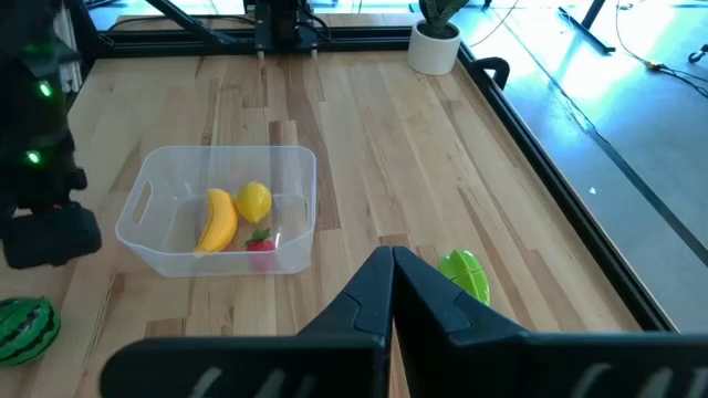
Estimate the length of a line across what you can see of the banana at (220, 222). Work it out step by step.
True size ≈ 3.4 cm
Edge pixels: (208, 220), (237, 226)
Size in pixels = √((237 − 208)² + (226 − 220)²) = 30 px
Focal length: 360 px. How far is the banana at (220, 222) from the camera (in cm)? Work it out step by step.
Depth = focal length × true size ÷ size in pixels = 360 × 3.4 ÷ 30 = 40.8 cm
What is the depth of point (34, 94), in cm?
22.6
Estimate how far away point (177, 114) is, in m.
0.579
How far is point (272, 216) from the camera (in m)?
0.469
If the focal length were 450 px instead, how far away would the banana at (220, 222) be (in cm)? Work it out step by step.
Depth = focal length × true size ÷ size in pixels = 450 × 3.4 ÷ 30 = 51.0 cm
